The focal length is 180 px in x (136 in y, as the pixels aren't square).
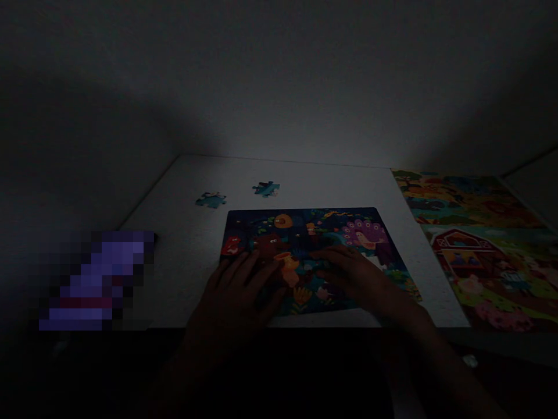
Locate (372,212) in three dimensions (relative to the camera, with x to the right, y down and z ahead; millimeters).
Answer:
(203, 10, 369)

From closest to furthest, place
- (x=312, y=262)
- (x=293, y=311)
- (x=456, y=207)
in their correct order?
(x=293, y=311) < (x=312, y=262) < (x=456, y=207)

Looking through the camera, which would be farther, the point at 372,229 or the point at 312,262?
the point at 372,229

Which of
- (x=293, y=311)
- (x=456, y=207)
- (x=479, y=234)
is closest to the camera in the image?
(x=293, y=311)

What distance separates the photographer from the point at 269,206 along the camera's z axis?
0.381 meters

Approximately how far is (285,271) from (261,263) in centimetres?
4.2

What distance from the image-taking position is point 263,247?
0.319m

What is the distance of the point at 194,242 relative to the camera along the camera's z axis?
13.24 inches

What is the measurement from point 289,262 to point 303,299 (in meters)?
0.073

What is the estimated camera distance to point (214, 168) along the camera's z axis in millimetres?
476

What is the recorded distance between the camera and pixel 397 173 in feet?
1.518

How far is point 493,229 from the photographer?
13.25 inches

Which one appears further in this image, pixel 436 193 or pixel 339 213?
pixel 436 193

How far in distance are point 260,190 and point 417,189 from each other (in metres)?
0.393

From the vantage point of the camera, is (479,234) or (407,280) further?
(479,234)

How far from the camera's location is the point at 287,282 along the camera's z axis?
10.92 inches

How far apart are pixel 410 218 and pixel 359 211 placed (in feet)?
0.364

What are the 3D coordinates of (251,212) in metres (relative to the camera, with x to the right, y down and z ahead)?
(-0.053, 0.009, 0.373)

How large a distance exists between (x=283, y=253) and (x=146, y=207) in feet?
0.979

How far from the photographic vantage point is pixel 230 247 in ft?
1.064

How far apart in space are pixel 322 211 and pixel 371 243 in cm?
12.4

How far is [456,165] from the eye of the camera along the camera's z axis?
46.0cm

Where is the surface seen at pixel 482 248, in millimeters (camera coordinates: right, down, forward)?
(402, 102, 307)
